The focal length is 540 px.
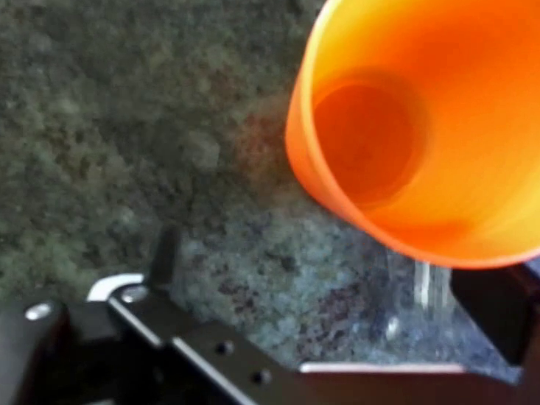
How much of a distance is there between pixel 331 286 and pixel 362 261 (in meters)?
0.015

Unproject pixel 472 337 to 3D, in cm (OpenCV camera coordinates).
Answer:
(7.7, 5.2, 21.6)

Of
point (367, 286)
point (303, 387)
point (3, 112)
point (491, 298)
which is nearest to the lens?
point (303, 387)

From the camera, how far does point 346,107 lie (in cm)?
19.6

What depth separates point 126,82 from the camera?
0.195 meters

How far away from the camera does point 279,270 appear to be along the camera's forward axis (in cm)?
20.5

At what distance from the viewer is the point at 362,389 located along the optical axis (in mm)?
92

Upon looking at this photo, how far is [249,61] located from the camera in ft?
0.661

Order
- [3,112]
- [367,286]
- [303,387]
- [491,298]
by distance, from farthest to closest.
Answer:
[367,286] → [3,112] → [491,298] → [303,387]

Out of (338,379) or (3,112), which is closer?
(338,379)

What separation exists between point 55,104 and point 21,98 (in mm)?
12

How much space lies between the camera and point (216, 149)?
7.89 inches

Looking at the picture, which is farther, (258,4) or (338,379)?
(258,4)

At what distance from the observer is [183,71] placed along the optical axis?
198mm

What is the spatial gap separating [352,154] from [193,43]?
7.1 centimetres

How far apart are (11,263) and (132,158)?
5.9 cm

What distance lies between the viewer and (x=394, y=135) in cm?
19.7

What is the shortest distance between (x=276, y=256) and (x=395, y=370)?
0.107m

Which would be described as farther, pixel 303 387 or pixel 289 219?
pixel 289 219

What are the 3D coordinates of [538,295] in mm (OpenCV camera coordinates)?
(61, 21, 132)

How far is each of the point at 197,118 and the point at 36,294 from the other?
0.088 m

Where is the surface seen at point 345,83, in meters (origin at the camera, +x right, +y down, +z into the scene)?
(0.026, -0.042, 0.193)

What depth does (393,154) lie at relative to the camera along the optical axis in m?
0.197
